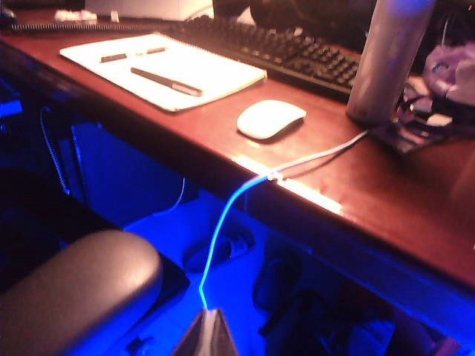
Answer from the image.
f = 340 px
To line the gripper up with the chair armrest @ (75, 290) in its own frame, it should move 0.127 m left and 0.131 m down.
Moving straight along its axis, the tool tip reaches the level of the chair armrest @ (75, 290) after 0.128 m.
